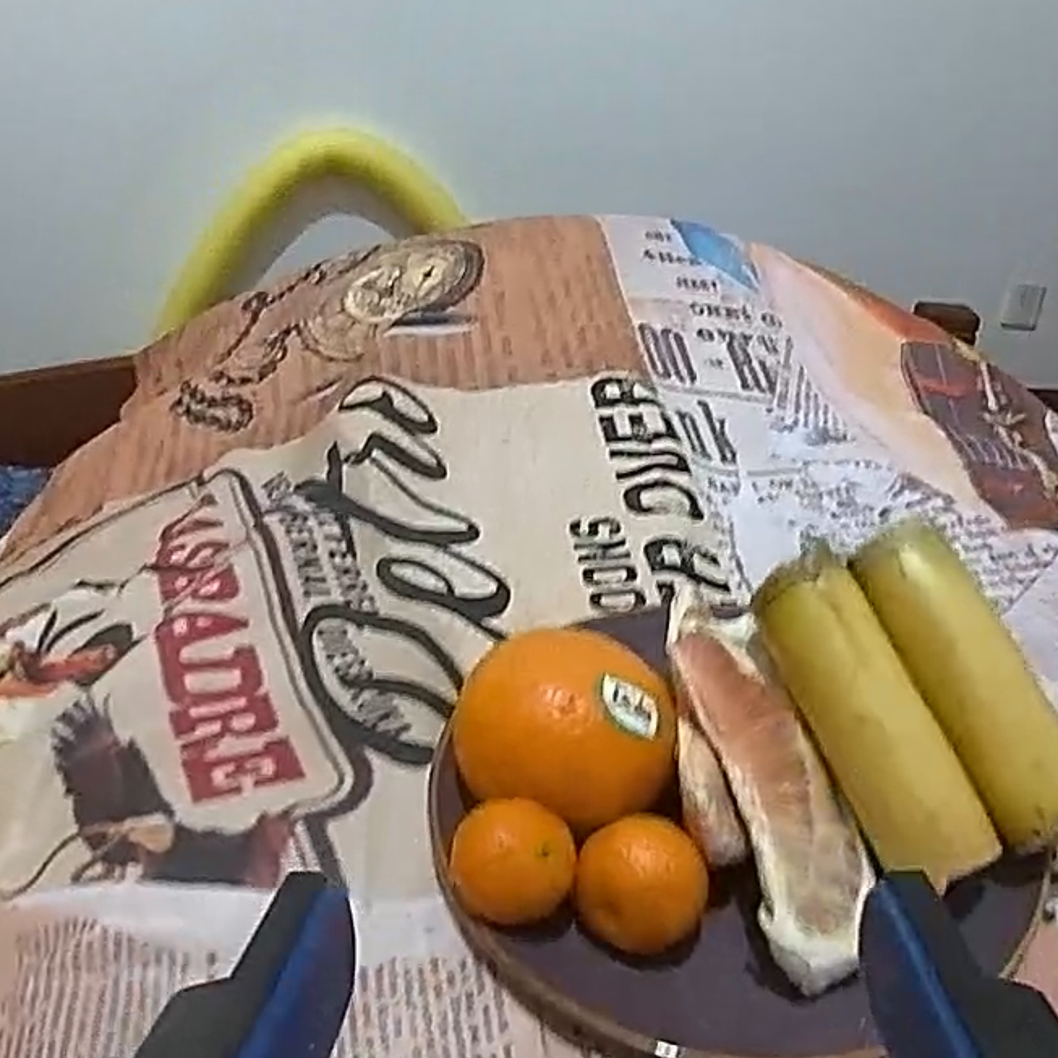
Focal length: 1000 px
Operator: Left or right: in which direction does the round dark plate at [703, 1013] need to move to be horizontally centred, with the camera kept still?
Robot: left
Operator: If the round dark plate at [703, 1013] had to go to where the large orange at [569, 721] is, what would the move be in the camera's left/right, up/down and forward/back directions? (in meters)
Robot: left 0.036 meters / up 0.076 meters / forward 0.020 meters
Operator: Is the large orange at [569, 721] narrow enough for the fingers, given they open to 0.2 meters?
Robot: yes
